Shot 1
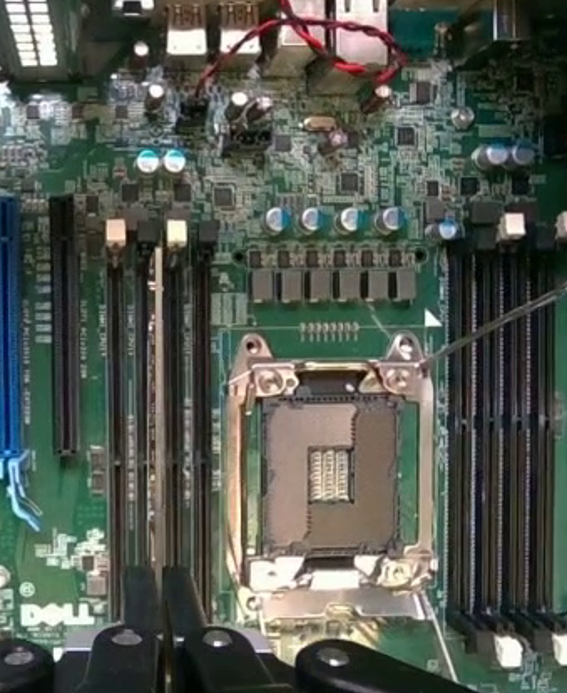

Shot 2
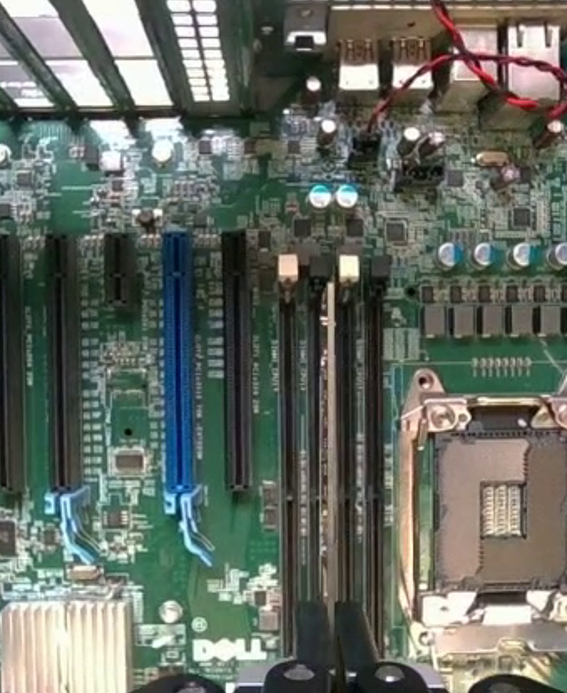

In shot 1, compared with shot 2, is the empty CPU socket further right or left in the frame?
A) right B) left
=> B) left
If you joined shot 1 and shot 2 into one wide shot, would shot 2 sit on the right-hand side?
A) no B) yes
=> A) no
